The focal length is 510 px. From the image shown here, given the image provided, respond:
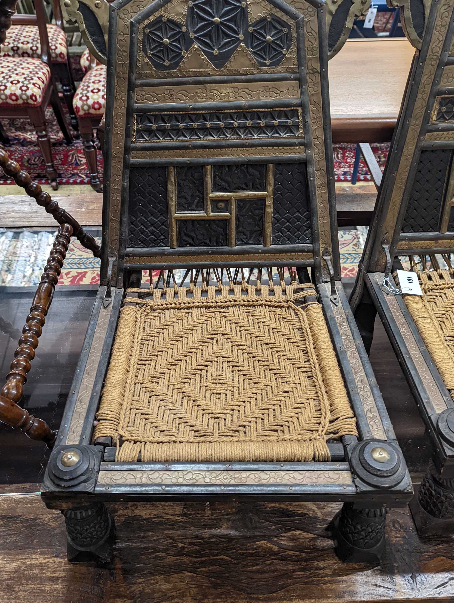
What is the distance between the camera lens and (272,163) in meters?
1.40

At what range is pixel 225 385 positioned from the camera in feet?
4.08

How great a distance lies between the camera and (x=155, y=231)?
4.84 ft

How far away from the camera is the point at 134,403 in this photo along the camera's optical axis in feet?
3.92

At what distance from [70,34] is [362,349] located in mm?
3957

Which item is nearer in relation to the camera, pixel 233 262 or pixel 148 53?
pixel 148 53

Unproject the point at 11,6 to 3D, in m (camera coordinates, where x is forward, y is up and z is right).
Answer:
(1.46, 0.87, -0.63)

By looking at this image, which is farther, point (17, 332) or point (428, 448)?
point (17, 332)

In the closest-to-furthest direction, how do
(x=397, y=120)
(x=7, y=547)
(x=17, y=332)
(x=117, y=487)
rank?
(x=117, y=487)
(x=7, y=547)
(x=397, y=120)
(x=17, y=332)

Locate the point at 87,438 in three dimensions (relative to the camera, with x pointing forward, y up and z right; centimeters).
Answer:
(111, -29, -30)

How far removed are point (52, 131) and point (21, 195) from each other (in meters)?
1.72

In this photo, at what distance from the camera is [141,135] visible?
1354 millimetres

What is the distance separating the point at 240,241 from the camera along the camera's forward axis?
1513 millimetres

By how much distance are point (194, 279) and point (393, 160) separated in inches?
25.8

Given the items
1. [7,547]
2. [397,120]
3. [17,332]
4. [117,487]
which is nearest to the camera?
[117,487]

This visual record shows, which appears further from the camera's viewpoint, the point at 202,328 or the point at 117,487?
the point at 202,328

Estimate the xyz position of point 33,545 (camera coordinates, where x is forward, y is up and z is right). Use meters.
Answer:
(1.26, -0.59, -0.47)

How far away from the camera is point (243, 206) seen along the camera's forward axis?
57.6 inches

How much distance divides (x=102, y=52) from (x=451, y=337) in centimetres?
115

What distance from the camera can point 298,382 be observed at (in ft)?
4.08

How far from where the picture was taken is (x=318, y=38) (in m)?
1.26

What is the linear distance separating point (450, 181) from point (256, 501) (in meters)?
1.02

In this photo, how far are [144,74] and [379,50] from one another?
4.40 feet
